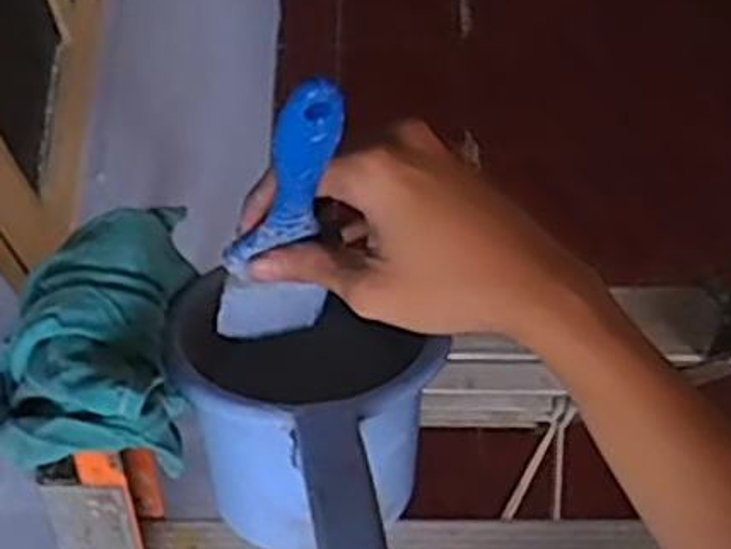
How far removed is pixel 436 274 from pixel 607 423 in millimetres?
92

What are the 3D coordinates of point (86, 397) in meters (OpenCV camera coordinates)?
(-0.114, 0.050, 0.431)

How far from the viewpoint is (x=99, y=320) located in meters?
0.45

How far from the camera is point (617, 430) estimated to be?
1.357ft

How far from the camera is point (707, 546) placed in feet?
1.39

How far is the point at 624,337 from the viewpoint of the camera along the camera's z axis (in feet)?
1.34

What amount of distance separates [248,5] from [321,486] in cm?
186.6

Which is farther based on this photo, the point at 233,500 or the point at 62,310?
the point at 233,500

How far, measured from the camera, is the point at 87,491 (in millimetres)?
466

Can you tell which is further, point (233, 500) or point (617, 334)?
point (233, 500)

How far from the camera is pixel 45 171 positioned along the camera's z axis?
0.89 metres

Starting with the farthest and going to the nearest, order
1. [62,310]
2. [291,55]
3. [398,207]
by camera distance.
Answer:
[291,55] > [62,310] > [398,207]

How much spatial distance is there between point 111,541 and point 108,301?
12.2 centimetres

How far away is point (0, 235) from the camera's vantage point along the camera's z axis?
2.559 ft

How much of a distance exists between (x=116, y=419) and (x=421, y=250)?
0.476ft

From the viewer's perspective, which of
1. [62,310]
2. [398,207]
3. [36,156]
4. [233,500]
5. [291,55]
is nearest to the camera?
[398,207]

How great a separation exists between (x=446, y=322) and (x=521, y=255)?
40 millimetres

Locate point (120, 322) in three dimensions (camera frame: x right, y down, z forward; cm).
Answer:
(-10.7, 2.1, 45.9)

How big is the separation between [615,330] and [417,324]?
7.9 centimetres

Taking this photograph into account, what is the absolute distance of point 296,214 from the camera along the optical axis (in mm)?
415

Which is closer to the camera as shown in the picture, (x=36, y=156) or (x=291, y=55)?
(x=36, y=156)

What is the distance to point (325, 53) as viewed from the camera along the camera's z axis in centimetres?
257.1

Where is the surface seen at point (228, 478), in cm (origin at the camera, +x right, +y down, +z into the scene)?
(-7.0, 10.4, 53.4)
